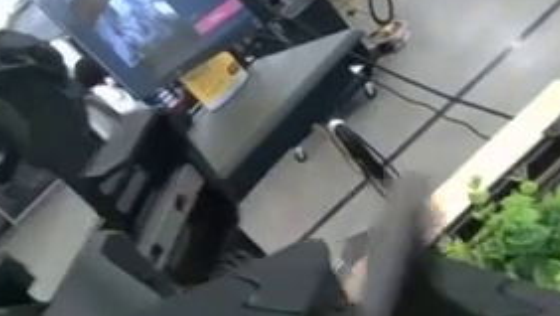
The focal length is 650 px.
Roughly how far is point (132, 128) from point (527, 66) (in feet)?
9.253

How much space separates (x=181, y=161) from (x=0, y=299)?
70 mm

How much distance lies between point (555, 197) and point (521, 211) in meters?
0.021

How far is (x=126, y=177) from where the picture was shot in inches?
7.72

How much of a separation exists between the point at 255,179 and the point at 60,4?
55.3 centimetres

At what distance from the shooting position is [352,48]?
997 millimetres

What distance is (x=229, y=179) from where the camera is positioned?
917 mm

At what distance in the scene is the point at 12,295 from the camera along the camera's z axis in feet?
0.558

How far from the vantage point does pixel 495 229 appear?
0.375 metres

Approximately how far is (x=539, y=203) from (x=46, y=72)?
1.112ft

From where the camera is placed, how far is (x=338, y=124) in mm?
1445

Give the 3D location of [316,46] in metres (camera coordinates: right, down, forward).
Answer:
(0.062, -0.188, 1.092)

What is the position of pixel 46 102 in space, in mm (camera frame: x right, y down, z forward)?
(-169, -40, 471)

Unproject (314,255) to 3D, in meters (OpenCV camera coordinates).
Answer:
(0.005, 0.013, 0.088)

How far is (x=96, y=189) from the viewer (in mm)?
190

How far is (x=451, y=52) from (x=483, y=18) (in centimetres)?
26.8

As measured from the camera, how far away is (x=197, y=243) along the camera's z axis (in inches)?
8.55

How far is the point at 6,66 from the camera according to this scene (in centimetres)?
42.7
